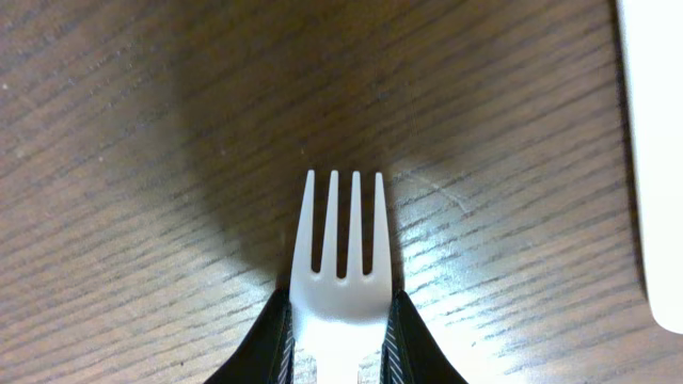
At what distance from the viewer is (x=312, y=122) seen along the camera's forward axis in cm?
7.6

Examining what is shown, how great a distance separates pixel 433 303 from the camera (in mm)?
95

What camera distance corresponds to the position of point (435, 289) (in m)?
0.094

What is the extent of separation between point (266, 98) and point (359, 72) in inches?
0.80

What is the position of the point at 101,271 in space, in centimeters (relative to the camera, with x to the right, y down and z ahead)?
(-6.5, 2.2, 9.4)

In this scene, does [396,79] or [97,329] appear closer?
[396,79]

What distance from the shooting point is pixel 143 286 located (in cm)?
9.6

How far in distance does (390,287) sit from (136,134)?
69 millimetres

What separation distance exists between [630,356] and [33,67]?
171 millimetres

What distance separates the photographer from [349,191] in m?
0.081

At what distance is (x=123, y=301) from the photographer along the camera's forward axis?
0.321 feet

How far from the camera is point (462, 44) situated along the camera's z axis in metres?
0.068

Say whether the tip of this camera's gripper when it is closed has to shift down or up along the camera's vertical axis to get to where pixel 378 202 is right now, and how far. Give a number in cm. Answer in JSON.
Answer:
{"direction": "up", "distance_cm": 3.2}

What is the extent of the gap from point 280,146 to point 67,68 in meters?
0.047

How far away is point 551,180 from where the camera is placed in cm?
8.0

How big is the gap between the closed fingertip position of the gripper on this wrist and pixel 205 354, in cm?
4.5

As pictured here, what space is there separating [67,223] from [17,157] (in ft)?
0.062

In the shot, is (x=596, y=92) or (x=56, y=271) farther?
(x=56, y=271)

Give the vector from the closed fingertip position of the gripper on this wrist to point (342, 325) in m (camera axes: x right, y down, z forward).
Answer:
(0.001, -0.001, -0.009)

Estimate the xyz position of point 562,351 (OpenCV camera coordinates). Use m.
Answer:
(0.067, 0.048, 0.102)

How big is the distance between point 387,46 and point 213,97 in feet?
0.124

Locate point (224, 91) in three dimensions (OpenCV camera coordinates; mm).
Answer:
(-24, -21, 73)

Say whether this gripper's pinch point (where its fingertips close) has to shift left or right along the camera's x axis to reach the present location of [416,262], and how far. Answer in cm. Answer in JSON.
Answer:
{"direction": "right", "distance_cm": 2.1}

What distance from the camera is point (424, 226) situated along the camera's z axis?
0.086 m
